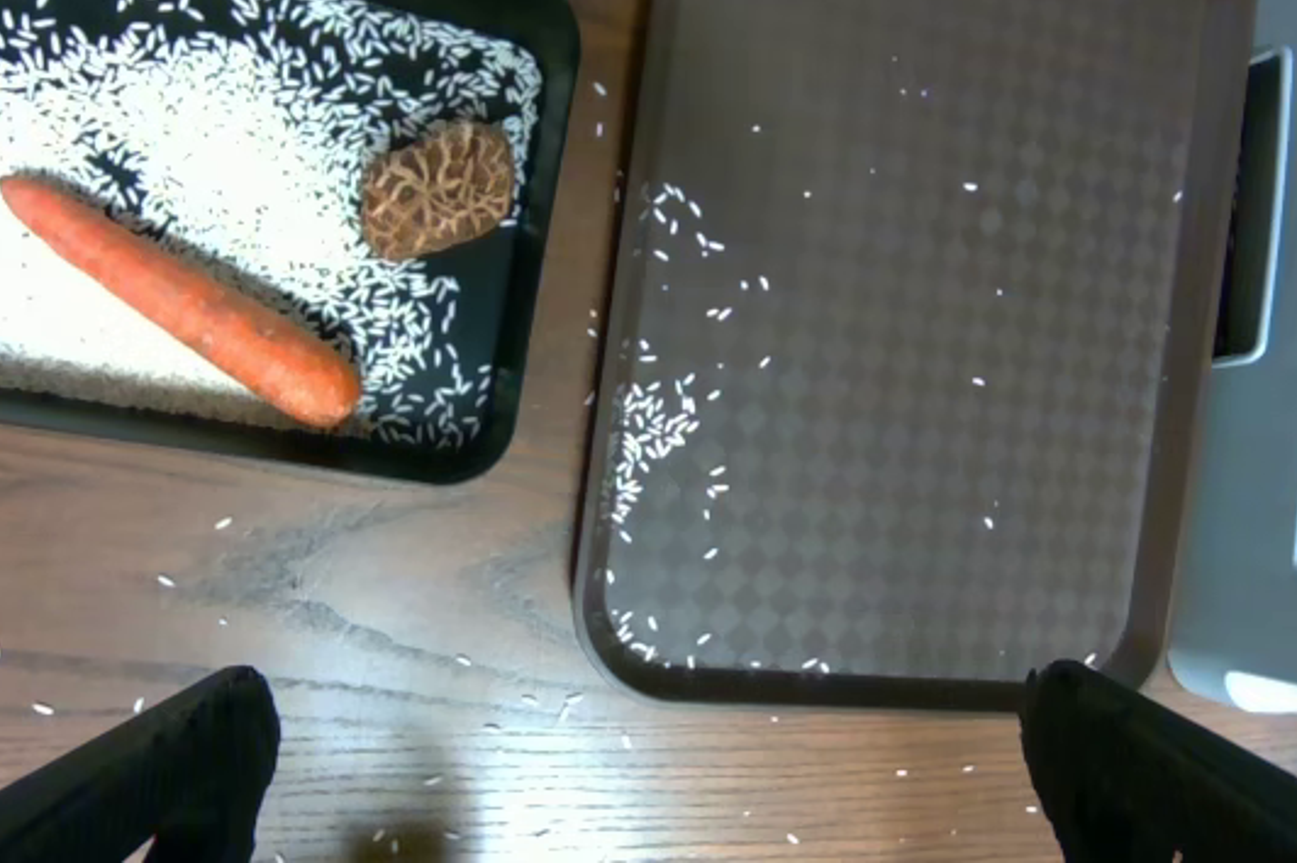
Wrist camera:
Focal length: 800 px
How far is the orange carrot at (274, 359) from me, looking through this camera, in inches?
Estimated at 10.8 inches.
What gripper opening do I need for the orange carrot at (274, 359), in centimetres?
Something like 2.2 centimetres.
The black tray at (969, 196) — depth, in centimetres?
Maybe 36.7 centimetres.
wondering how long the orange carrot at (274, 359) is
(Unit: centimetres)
About 14.1 centimetres, I think.
